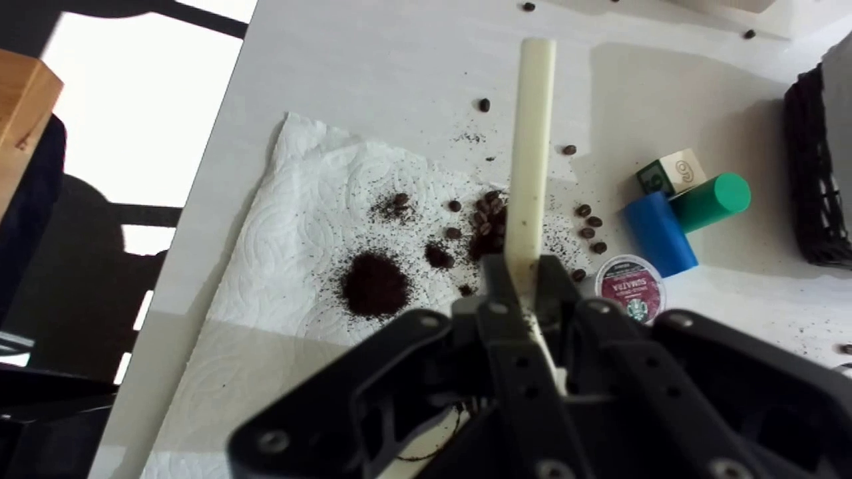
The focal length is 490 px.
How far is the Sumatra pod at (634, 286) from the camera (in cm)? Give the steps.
Actual size ≈ 4.7 cm
Endpoints: (600, 266), (663, 303)
Apparent size = √((663 − 600)² + (303 − 266)²) = 73 px
Distance from the camera = focal length × actual size / apparent size = 490 × 4.7 / 73 = 31.5 cm
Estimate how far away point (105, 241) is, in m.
1.070
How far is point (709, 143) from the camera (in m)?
0.408
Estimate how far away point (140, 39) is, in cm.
118.4
